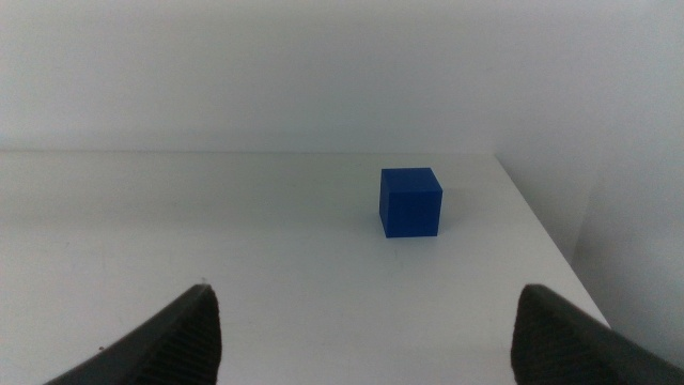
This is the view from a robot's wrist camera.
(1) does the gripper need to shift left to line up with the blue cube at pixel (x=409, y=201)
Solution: no
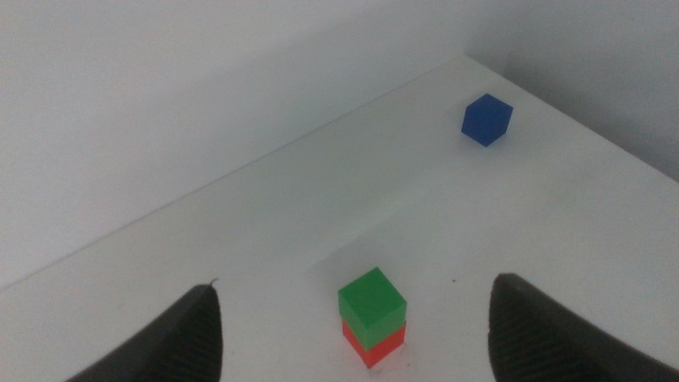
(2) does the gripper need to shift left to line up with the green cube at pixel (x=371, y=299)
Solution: no
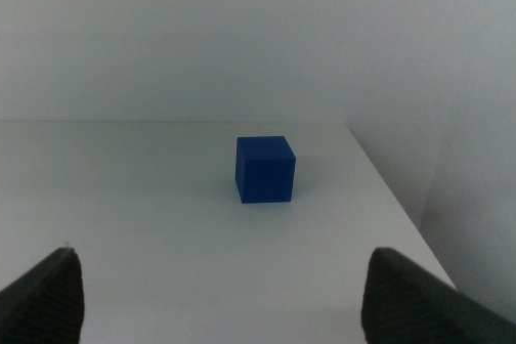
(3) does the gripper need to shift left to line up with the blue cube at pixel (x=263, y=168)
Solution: no
